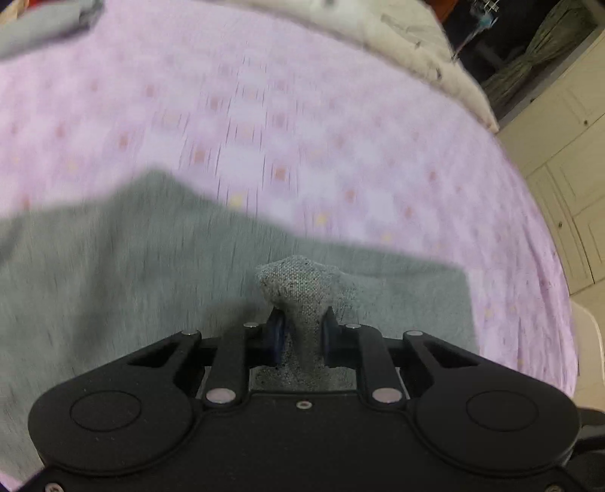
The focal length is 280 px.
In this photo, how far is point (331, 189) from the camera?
295 millimetres

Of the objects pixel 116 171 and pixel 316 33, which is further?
pixel 316 33

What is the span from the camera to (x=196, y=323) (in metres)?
0.174

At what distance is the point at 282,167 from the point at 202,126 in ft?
0.312

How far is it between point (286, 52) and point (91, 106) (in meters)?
0.333

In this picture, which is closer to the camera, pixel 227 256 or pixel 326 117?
pixel 227 256

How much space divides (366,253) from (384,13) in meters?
0.756

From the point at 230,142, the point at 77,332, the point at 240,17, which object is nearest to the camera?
the point at 77,332

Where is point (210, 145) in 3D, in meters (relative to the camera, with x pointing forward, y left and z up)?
(0.254, 0.092, 0.105)

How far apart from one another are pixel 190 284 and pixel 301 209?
12.7 cm

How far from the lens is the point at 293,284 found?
14.3cm

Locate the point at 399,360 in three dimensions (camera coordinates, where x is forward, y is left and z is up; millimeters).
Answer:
(96, -34, -39)

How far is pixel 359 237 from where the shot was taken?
279 millimetres

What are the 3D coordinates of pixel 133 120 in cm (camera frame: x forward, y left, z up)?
(22.6, 17.3, 13.3)

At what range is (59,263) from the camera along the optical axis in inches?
5.48

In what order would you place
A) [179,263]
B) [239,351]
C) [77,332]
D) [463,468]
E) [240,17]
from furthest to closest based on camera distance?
[240,17] > [179,263] > [77,332] > [239,351] > [463,468]

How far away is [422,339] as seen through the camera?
94 mm

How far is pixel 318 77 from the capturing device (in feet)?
1.312

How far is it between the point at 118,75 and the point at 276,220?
27.3cm

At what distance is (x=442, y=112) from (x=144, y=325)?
0.693 metres

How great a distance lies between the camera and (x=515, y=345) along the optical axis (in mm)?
332

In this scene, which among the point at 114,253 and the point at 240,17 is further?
the point at 240,17

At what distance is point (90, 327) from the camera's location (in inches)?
5.37
